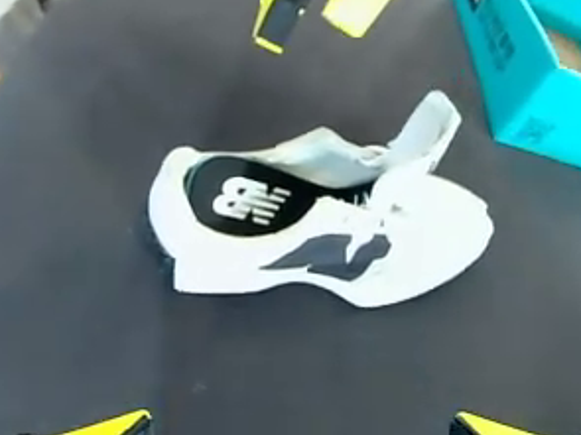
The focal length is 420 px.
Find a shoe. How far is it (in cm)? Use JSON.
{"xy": [329, 213], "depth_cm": 26.3}
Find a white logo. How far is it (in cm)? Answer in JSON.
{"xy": [243, 199], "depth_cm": 28.9}
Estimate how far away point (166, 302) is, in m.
0.33
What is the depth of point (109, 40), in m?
0.44
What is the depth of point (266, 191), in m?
0.30
